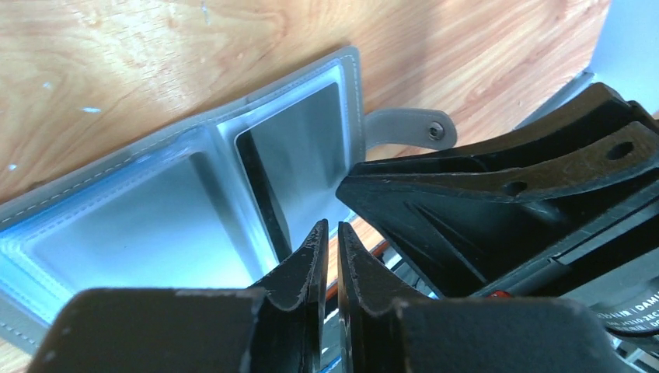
From where the camera stands, is pixel (x=45, y=273) or pixel (x=620, y=23) closer?
1. pixel (x=45, y=273)
2. pixel (x=620, y=23)
Answer: 1
From where the camera stands, is pixel (x=303, y=275) or pixel (x=235, y=237) closer?
1. pixel (x=235, y=237)
2. pixel (x=303, y=275)
Answer: 2
From where the camera stands, is pixel (x=64, y=276) or pixel (x=21, y=31) closer?
1. pixel (x=64, y=276)
2. pixel (x=21, y=31)
Answer: 2
How far from pixel (x=45, y=273) is pixel (x=235, y=237)?
1. 12.0 centimetres
2. 6.3 centimetres
3. 23.0 centimetres
Answer: 2
